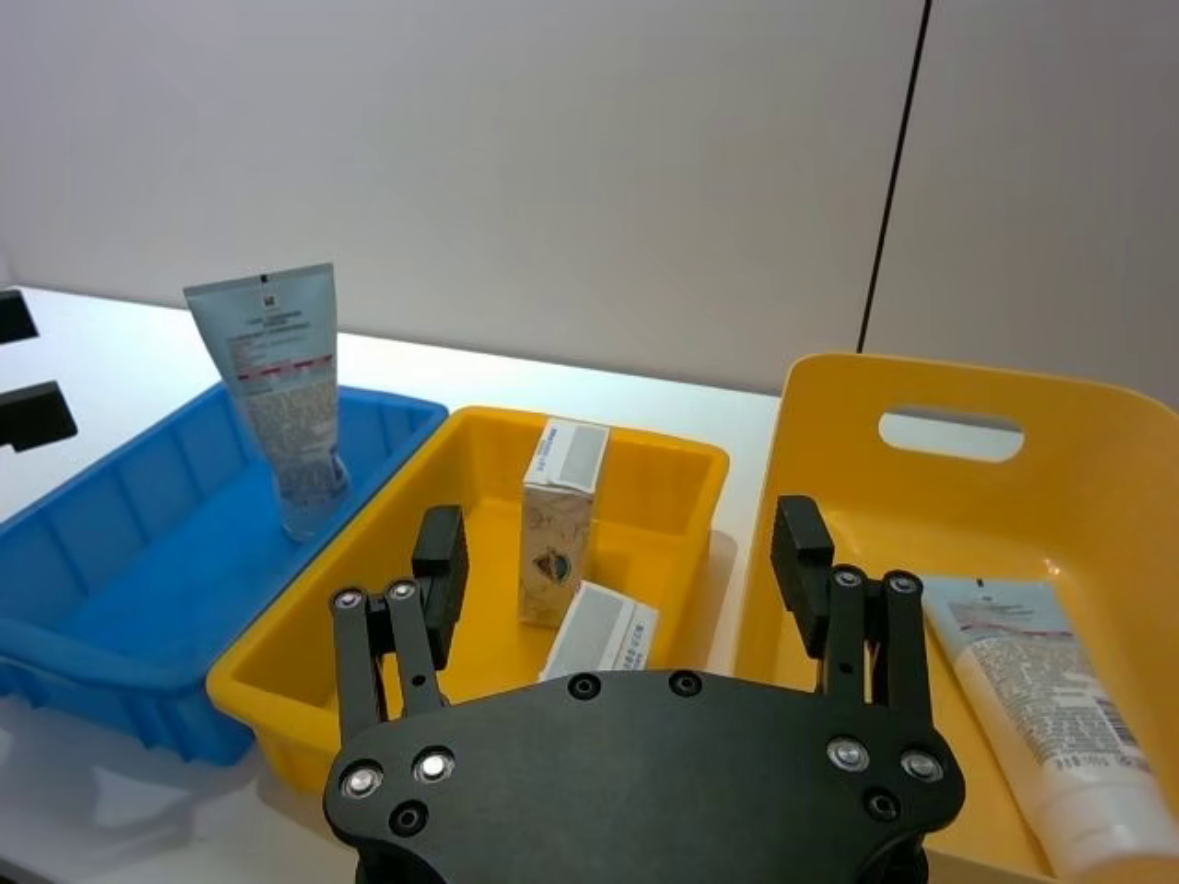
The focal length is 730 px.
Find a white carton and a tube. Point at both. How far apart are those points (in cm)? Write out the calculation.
White carton: pixel (571, 450), depth ~ 35.4 cm
Tube: pixel (1074, 765), depth ~ 28.7 cm
Difference across the image ~ 23.9 cm
Depth difference = 35.4 - 28.7 = 6.7 cm
Straight-line distance = sqrt(difference across the image**2 + depth difference**2) = sqrt(23.9**2 + 6.7**2) = 24.8 cm
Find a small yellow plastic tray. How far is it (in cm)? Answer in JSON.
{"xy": [660, 483], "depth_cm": 43.2}
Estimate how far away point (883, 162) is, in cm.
46.6
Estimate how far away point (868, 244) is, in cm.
49.6
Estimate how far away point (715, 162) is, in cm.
50.0
